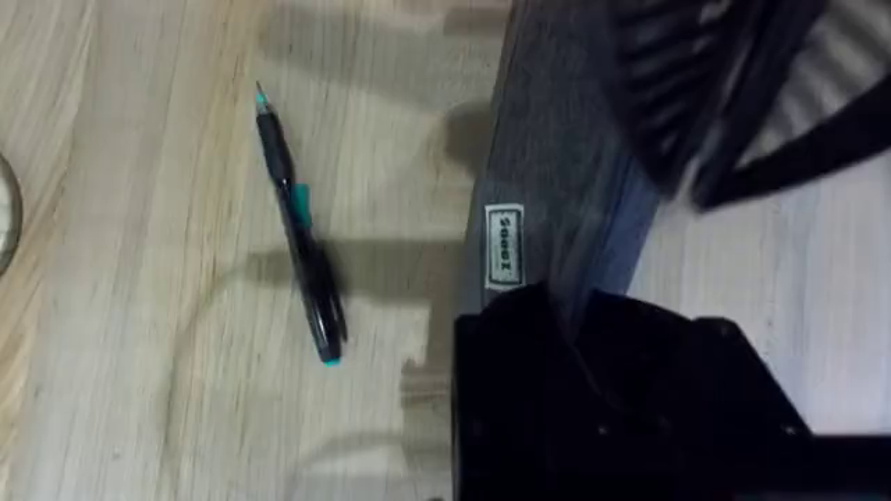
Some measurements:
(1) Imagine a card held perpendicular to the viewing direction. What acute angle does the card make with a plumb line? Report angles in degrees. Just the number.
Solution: 84
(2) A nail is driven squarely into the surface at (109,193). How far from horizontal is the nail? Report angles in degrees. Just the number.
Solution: 90
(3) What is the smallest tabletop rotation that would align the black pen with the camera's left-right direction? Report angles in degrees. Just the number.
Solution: 72
